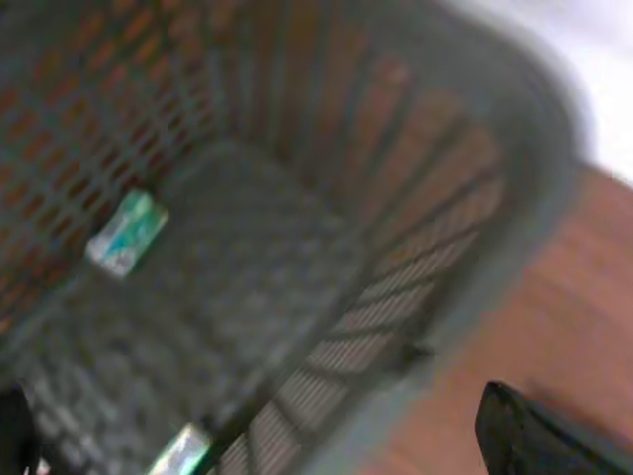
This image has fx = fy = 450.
If this photo were flipped top-to-bottom, on which side would the green packet at (115, 247) appear, left or right?
(A) right
(B) left
Answer:
B
After turning this image 90 degrees to the left, is the green packet at (115, 247) in the top or bottom half?
(A) top
(B) bottom
Answer:
B
